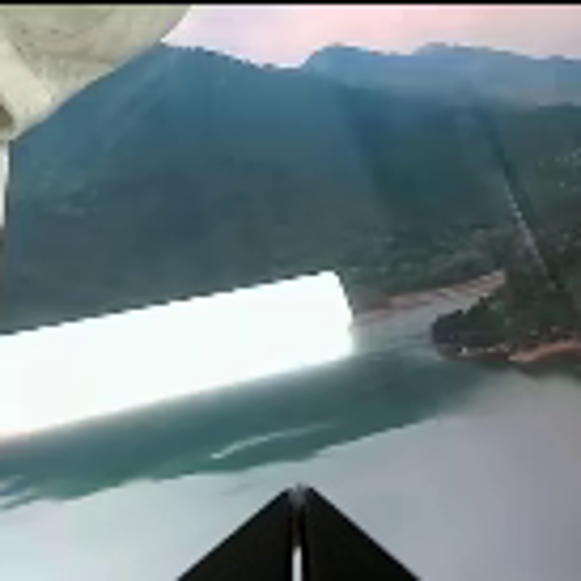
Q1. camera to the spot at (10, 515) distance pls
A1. 45.8 cm

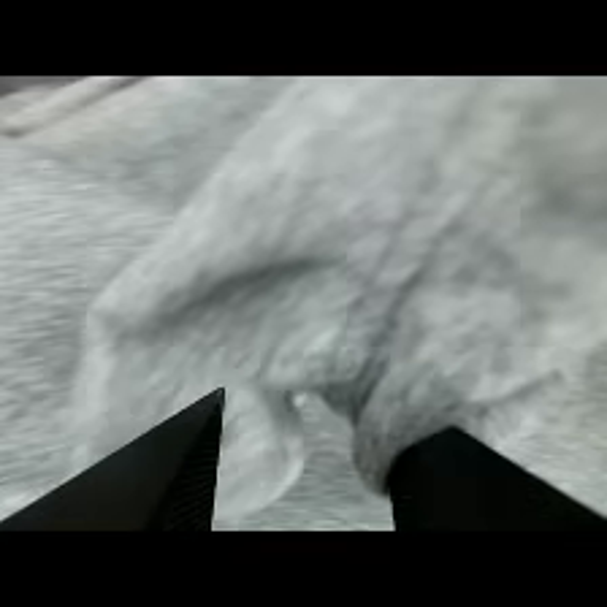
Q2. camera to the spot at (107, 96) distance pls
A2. 22.6 cm

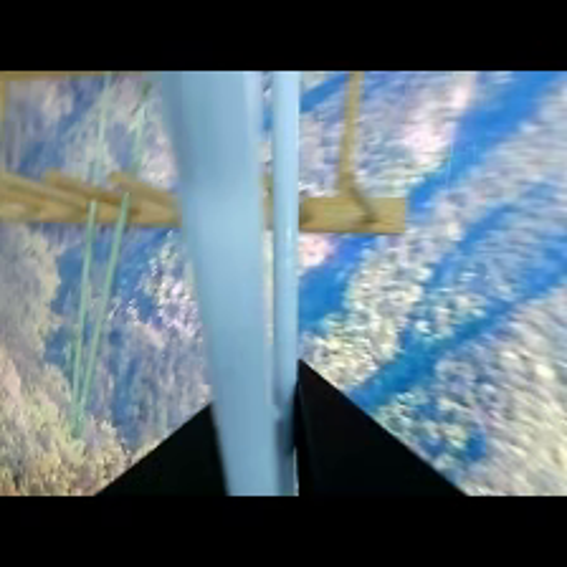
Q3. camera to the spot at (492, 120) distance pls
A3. 34.3 cm

